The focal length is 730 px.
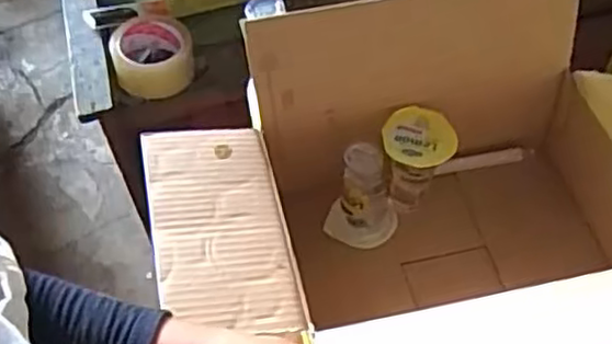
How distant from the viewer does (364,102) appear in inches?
30.05

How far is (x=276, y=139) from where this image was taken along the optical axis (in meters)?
0.776

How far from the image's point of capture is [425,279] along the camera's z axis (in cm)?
79.4

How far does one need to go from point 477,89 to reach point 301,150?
198mm

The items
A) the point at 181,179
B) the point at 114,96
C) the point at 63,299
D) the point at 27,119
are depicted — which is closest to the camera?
the point at 63,299

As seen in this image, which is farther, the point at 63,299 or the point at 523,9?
the point at 523,9

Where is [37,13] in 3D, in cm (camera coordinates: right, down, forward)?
(-75.4, -44.5, 205.1)

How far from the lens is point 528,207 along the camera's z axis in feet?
2.648

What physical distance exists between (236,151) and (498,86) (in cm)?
28.7

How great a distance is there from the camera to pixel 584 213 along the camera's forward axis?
2.524ft

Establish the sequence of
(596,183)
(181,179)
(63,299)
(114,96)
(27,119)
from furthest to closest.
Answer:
(27,119)
(114,96)
(596,183)
(181,179)
(63,299)

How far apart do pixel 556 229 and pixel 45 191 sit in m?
1.289

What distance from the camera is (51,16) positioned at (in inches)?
80.30

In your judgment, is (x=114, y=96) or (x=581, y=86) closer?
(x=581, y=86)

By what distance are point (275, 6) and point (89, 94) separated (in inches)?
10.61

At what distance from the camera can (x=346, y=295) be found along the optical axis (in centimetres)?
79.3

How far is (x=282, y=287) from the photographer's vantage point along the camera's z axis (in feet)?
2.090

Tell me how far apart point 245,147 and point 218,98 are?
0.712ft

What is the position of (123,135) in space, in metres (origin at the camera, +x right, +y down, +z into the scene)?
(-0.224, -0.045, 0.896)

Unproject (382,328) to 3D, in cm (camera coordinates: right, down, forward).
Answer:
(6.4, 13.2, 61.5)

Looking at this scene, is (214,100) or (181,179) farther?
(214,100)

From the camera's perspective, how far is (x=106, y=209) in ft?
5.447
